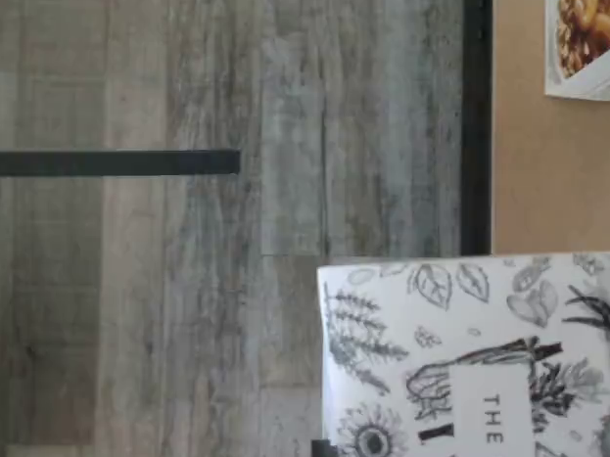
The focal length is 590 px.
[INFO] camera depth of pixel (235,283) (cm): 44.0
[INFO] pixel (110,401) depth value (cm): 43.4
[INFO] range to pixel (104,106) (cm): 45.1
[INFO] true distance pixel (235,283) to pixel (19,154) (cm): 18.8
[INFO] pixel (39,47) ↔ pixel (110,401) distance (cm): 27.0
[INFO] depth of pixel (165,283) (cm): 44.1
